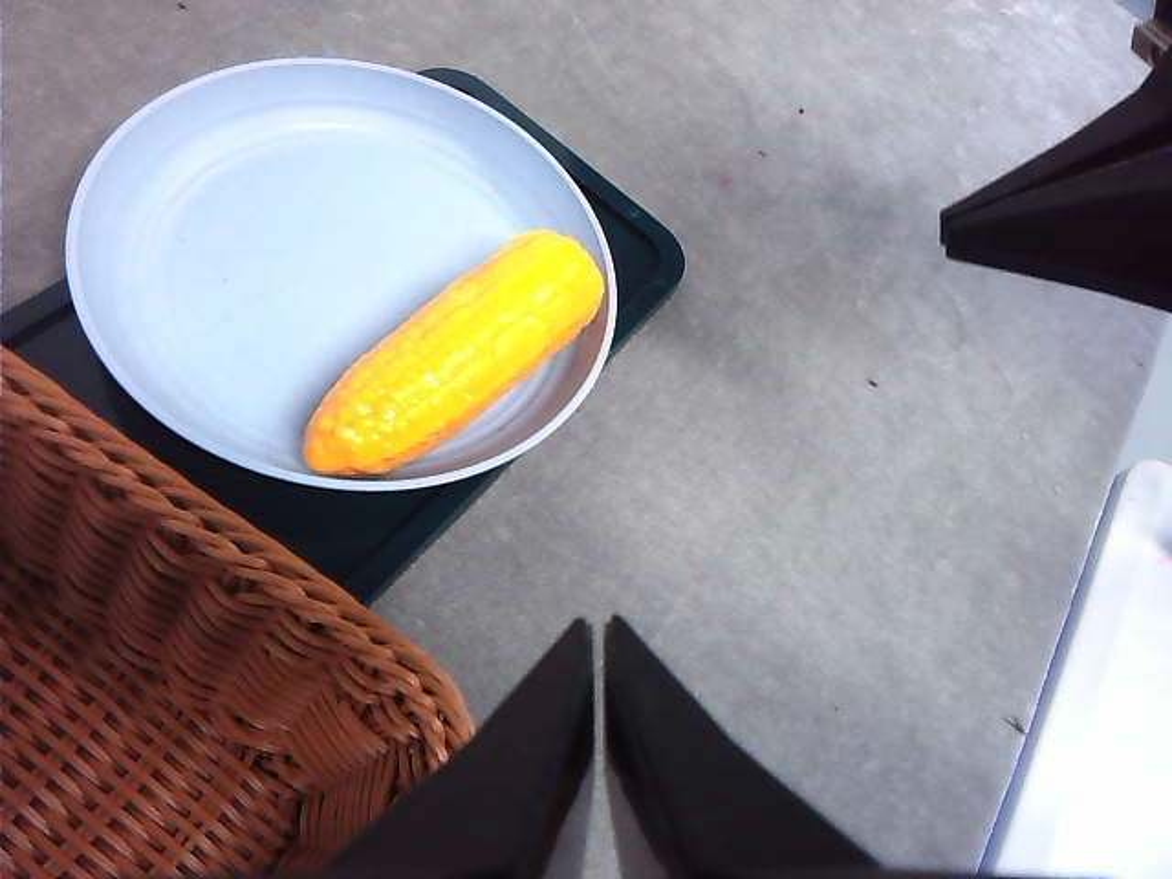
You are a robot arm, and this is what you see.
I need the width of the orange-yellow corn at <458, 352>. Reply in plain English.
45 millimeters or so.

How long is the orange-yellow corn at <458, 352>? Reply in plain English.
About 137 millimeters, I think.

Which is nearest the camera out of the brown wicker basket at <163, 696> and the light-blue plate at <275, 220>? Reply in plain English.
Looks like the brown wicker basket.

